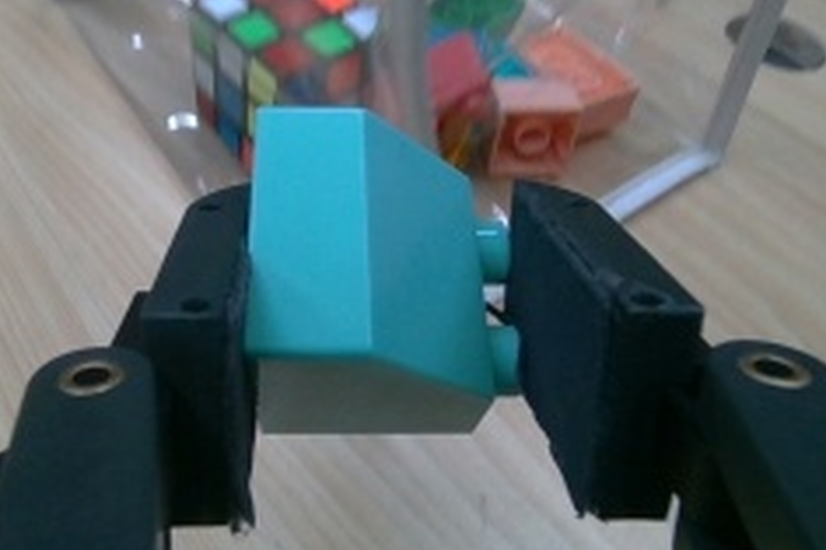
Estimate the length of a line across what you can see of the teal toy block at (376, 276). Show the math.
Actual size ≈ 3.9 cm
Edge pixels: (376, 117), (376, 429)
Size in pixels = 429 - 117 = 312 px
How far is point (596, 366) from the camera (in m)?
0.07
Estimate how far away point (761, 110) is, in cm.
34.7
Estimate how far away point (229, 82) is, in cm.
27.3
